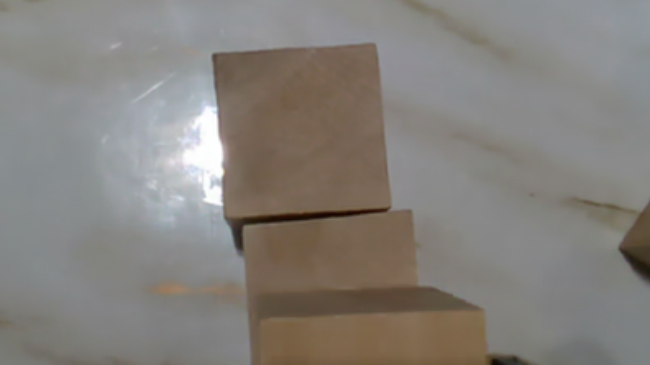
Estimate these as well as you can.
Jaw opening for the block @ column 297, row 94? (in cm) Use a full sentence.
The real-world width of the block @ column 297, row 94 is close to 5.5 centimeters.
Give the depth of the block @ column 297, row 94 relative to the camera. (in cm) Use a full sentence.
Looking through the camera, the block @ column 297, row 94 is about 25.8 centimeters away.
